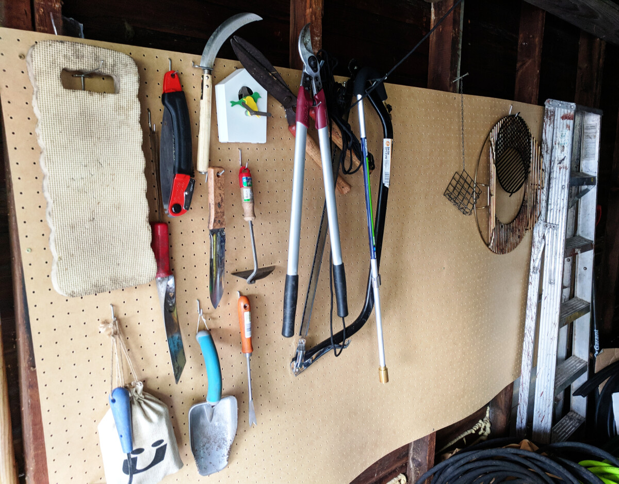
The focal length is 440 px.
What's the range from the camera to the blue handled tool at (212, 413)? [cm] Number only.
102.2

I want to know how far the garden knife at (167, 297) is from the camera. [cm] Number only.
93.5

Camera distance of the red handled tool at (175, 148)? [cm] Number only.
90.2

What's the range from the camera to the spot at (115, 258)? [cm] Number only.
85.0

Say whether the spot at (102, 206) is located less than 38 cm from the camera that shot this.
Nope

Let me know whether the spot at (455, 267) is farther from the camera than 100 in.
Nope

